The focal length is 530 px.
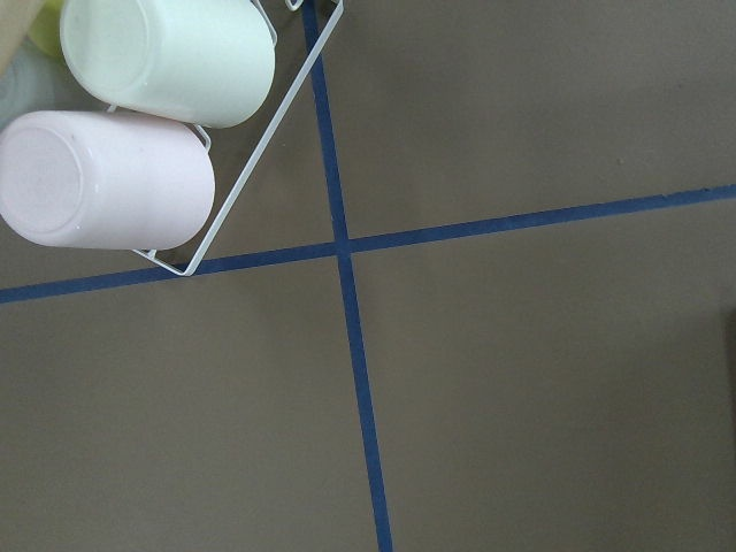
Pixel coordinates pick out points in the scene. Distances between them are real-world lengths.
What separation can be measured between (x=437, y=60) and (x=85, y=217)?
0.266 metres

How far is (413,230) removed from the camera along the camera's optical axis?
38.2 cm

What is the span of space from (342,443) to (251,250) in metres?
0.152

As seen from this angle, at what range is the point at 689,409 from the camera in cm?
37.9

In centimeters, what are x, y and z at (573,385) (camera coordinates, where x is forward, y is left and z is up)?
(37.9, -14.5, -7.6)

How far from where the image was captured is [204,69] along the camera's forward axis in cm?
25.2

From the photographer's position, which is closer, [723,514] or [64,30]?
[64,30]

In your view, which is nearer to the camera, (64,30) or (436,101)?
(64,30)

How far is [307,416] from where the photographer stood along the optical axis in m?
0.380

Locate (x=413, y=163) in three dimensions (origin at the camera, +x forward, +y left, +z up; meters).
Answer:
(0.383, -0.032, 0.083)

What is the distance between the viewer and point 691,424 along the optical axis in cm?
37.9

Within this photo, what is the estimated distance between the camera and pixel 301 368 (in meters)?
0.380

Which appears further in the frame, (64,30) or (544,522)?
(544,522)

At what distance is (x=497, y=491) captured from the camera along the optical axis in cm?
37.8

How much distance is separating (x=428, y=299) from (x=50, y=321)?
0.271 meters

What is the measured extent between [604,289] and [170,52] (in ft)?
1.025

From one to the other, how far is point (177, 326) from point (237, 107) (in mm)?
170

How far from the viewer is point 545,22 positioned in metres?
0.385

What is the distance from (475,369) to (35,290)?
1.050 ft

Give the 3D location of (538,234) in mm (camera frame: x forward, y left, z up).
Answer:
(382, -121, 32)

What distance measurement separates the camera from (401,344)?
38.1 cm
